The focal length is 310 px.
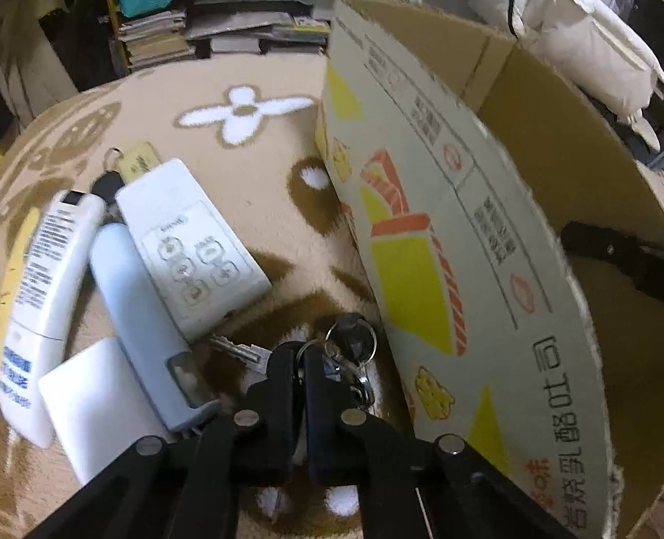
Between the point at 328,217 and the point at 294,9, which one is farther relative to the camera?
the point at 294,9

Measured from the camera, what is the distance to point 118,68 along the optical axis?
638mm

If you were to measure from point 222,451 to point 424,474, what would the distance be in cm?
4.9

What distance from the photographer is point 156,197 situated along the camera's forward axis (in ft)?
0.52

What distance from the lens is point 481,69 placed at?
177 millimetres

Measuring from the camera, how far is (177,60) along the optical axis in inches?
27.23

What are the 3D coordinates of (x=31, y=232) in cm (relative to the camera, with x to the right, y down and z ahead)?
(-21.5, -2.9, 14.7)

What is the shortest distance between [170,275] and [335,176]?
0.11 m

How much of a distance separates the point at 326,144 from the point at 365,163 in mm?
59

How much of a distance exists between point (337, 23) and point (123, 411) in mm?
210

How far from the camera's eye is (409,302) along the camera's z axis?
0.12 m

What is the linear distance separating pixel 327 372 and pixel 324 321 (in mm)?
58

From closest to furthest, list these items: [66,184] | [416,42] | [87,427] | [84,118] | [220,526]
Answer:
1. [220,526]
2. [87,427]
3. [416,42]
4. [66,184]
5. [84,118]

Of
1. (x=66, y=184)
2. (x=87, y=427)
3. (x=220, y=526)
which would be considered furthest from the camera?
(x=66, y=184)

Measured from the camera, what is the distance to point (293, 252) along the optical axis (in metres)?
0.17

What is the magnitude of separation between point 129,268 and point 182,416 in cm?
7.7

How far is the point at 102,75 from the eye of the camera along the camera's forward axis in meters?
0.65

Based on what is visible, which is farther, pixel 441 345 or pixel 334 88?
pixel 334 88

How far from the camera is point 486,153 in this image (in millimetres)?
66

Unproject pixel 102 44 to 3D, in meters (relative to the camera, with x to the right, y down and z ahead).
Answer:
(-0.657, -0.689, 0.560)

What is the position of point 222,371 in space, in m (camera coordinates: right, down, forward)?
(-0.051, 0.049, 0.137)

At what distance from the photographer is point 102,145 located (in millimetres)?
200

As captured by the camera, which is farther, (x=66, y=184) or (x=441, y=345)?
(x=66, y=184)
